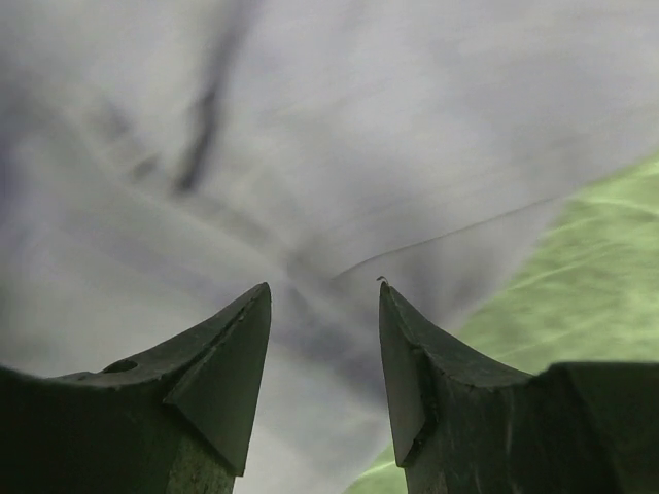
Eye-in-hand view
Farther one, point <100, 393> or point <454, 231>? Return JSON.
Answer: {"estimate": "point <454, 231>"}
Camera-wise, point <281, 127> or point <517, 360>, which is closer? Return JSON.
Answer: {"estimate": "point <281, 127>"}
Could you estimate how far point <339, 103> is from the camera, in cm? Return JSON.
Answer: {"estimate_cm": 16.4}
How far into the scene is point <197, 198>, counting from the camera, in cm? Return JSON.
Answer: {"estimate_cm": 17.3}
